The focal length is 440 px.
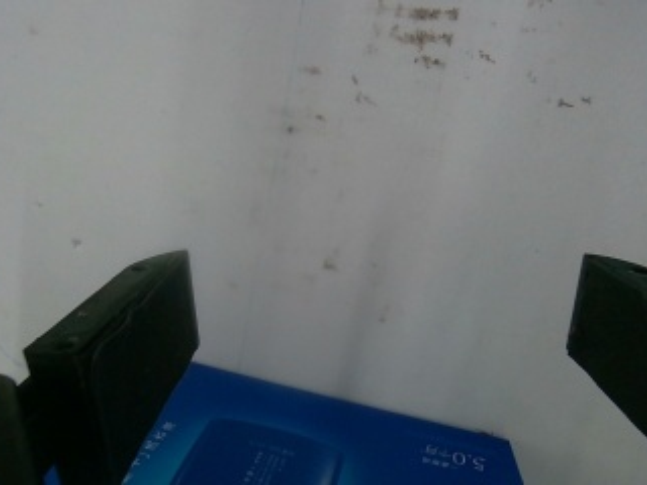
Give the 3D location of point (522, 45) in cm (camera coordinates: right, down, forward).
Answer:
(9.6, -9.5, 20.7)

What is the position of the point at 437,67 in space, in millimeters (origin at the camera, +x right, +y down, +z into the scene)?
(57, -87, 215)

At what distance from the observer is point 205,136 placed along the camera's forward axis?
24.3cm

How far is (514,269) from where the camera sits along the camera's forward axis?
228mm

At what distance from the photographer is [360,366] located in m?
0.253

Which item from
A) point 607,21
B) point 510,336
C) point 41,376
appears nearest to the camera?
point 41,376

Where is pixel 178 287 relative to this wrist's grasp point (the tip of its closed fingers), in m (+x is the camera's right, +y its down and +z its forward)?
(-0.042, 0.001, -0.025)

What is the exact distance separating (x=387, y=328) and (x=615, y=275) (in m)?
0.177

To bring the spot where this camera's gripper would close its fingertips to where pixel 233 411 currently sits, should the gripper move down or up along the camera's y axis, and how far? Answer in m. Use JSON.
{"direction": "down", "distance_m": 0.081}

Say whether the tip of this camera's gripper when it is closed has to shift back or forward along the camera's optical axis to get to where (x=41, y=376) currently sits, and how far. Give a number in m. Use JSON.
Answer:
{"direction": "back", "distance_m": 0.053}

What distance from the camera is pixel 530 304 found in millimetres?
230

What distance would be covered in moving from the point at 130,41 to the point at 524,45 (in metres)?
0.204

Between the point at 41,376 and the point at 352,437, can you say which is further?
the point at 352,437

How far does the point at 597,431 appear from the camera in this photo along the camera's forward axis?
0.238 m

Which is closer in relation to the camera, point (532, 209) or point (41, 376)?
point (41, 376)

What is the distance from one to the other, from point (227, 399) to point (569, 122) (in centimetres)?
22.7

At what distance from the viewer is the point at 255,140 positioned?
23.8cm

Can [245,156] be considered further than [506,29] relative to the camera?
Yes

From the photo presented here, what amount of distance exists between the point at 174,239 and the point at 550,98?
21.4 centimetres

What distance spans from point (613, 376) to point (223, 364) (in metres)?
0.228

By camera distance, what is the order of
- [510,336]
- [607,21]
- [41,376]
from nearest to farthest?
1. [41,376]
2. [607,21]
3. [510,336]

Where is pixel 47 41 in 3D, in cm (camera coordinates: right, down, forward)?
(-15.4, -11.2, 24.8)

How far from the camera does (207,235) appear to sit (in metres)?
0.254

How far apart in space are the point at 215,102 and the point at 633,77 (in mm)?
208

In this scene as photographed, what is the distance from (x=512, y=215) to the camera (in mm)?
222

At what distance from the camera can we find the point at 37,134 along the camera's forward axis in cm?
26.1

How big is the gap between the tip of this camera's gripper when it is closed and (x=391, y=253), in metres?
0.126
